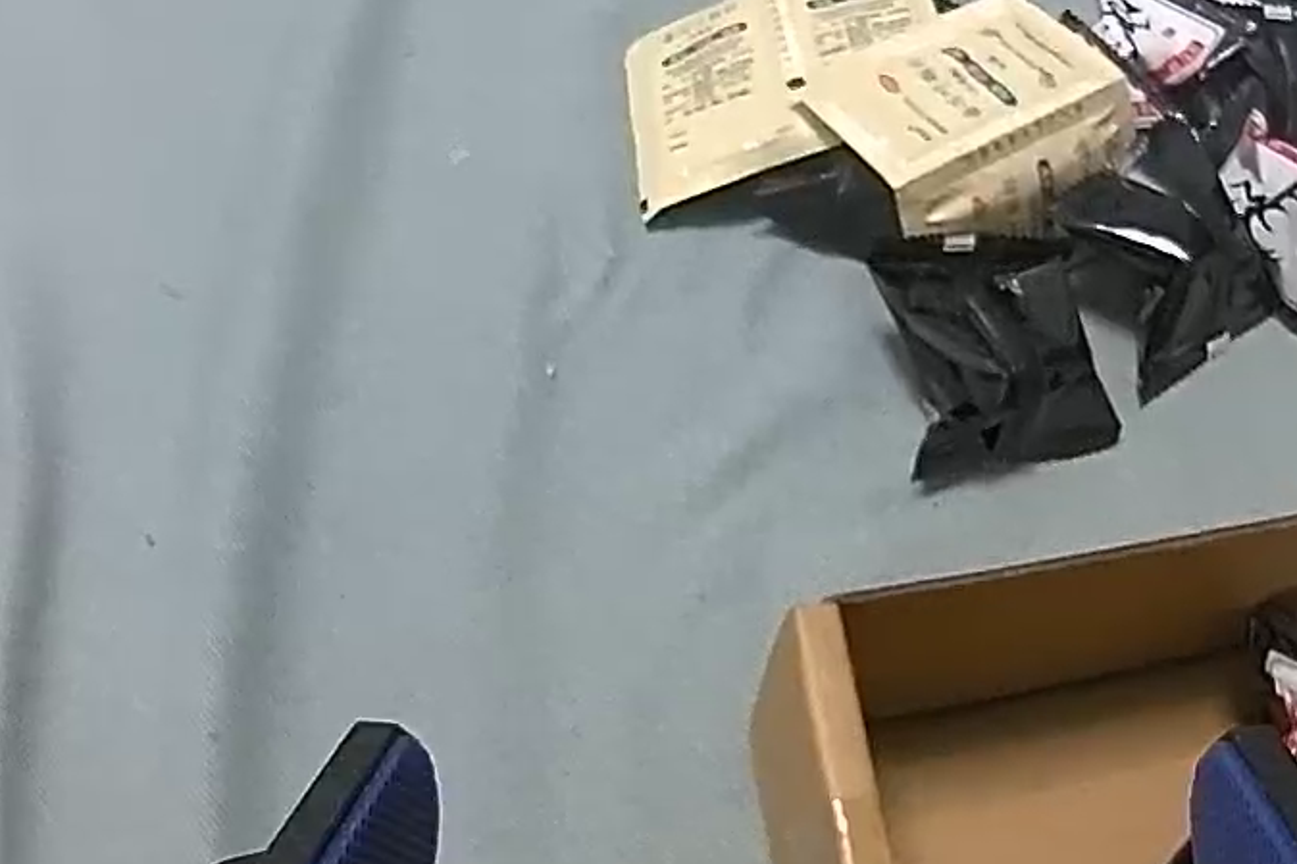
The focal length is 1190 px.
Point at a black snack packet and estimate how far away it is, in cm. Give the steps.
Pixel: (986, 310)
Opposite edges: (969, 237), (1019, 462)
Size in the image = sqrt((1019 - 969)^2 + (462 - 237)^2) = 230 px
Actual size: about 5.7 cm
Depth = focal length * actual size / size in the image = 1190 * 5.7 / 230 = 29.5 cm
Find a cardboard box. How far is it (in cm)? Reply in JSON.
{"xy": [976, 753], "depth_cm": 24.3}
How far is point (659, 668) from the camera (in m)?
0.247
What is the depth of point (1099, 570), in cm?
19.3
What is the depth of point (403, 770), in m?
0.105
